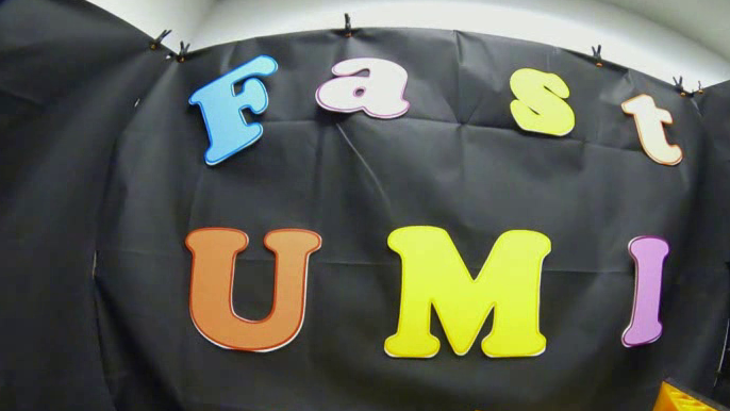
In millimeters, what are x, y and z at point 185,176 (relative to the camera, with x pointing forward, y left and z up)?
(728, 419, 100)

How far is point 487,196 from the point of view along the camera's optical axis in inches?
26.99

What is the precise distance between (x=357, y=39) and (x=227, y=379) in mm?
972

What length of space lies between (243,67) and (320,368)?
33.12 inches

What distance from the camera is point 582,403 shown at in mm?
553

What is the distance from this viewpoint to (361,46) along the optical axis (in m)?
0.793

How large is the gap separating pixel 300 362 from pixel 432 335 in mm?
281

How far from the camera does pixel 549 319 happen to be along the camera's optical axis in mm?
619

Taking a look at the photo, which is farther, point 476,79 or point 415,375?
point 476,79

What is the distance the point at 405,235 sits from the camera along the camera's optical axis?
67.2 centimetres

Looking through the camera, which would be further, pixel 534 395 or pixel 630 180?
pixel 630 180

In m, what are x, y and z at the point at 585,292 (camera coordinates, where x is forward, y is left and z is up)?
(0.634, -0.504, -0.198)

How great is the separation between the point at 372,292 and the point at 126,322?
0.611 metres

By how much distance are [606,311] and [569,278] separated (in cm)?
14.4

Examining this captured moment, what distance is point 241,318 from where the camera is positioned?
64.2cm

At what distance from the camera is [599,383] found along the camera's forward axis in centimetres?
56.2

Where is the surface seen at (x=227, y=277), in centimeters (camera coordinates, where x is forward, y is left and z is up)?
(66.8, 29.6, -16.0)

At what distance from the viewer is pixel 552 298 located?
2.067 feet

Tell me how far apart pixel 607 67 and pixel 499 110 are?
0.510m

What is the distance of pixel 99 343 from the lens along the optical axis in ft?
1.934

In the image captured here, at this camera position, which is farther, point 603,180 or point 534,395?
point 603,180
